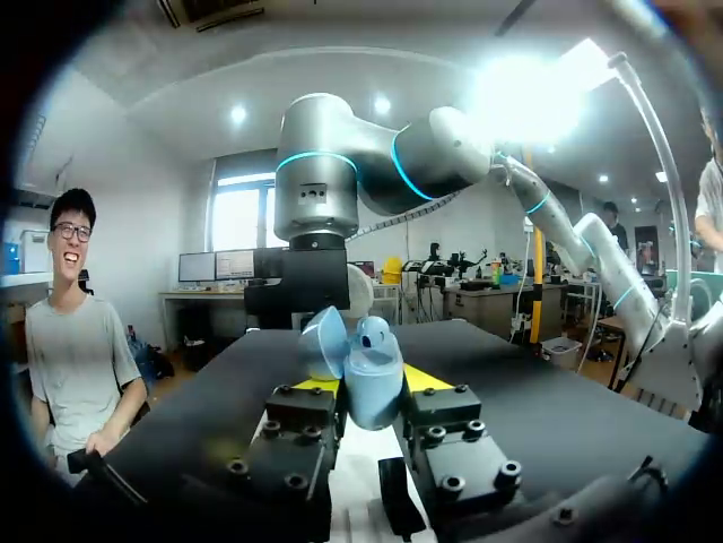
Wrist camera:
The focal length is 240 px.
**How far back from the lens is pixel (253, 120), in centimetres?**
188

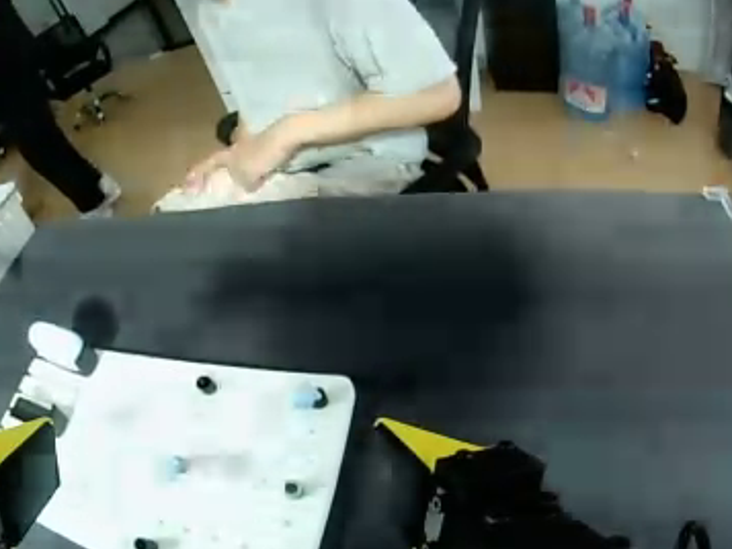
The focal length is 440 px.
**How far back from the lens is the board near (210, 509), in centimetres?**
22

